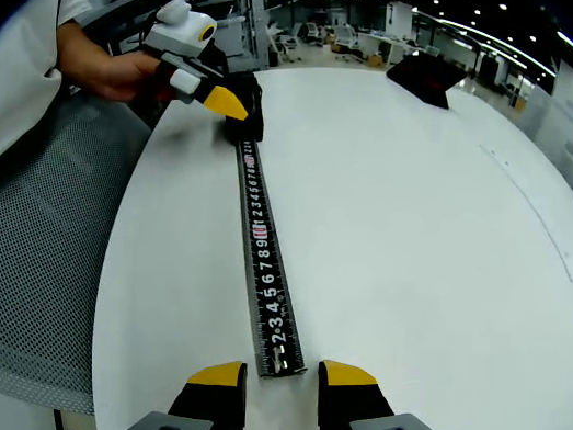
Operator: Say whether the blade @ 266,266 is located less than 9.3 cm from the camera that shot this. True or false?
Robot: False
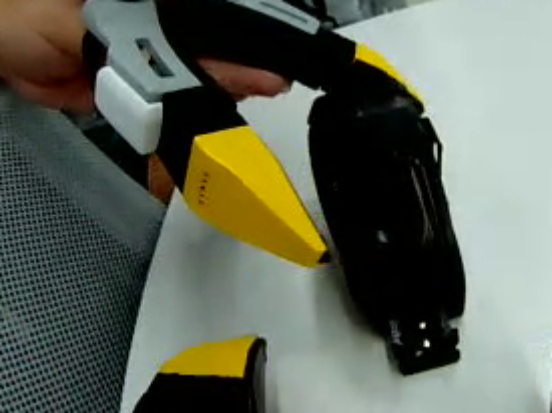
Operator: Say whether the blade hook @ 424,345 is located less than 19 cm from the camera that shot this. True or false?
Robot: True
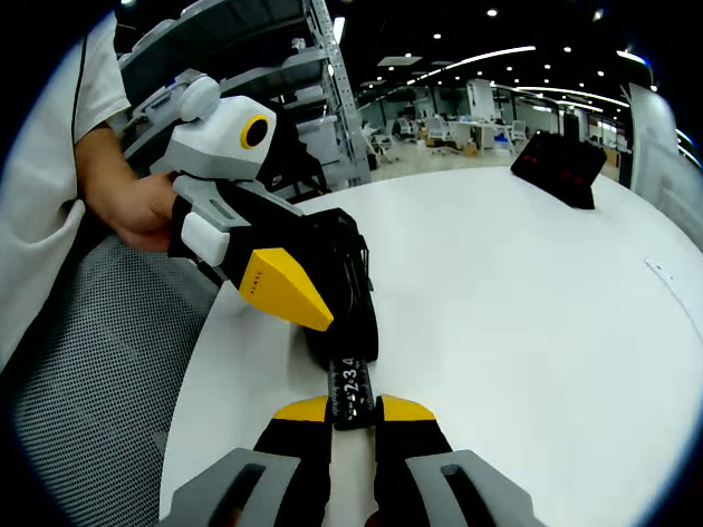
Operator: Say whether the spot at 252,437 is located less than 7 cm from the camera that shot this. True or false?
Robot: False
